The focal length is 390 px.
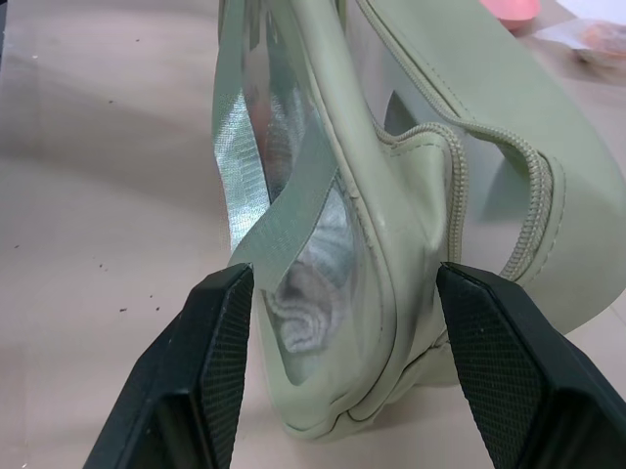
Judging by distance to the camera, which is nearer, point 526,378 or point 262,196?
point 526,378

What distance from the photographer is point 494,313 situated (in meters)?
0.071

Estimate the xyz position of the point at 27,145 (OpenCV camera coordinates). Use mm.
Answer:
(-192, -62, 261)

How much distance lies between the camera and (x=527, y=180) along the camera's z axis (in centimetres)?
9.8

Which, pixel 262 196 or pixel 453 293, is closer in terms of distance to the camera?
pixel 453 293

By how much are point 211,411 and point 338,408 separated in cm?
7.2

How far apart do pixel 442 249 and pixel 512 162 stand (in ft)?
0.093

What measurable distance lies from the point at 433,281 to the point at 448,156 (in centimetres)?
3.2

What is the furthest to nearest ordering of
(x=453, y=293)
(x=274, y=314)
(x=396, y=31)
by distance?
(x=274, y=314)
(x=396, y=31)
(x=453, y=293)

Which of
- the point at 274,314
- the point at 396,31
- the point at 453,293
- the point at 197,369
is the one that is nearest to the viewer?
the point at 197,369

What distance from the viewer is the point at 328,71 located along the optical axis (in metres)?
0.106

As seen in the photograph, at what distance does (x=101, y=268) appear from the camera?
21.7 cm

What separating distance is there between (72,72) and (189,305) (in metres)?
0.328

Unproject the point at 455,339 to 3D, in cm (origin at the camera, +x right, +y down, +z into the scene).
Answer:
(3.3, 2.4, 8.7)

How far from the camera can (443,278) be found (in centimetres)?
9.2

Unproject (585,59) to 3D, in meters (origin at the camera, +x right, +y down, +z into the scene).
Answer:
(0.360, -0.230, 0.498)

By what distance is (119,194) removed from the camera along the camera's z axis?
24.9 cm

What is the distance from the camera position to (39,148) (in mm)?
261

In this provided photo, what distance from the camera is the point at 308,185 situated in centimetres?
12.9

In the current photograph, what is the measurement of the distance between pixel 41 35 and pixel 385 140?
367 mm

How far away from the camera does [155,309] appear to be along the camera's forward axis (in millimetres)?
209

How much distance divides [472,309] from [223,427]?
5.3 centimetres
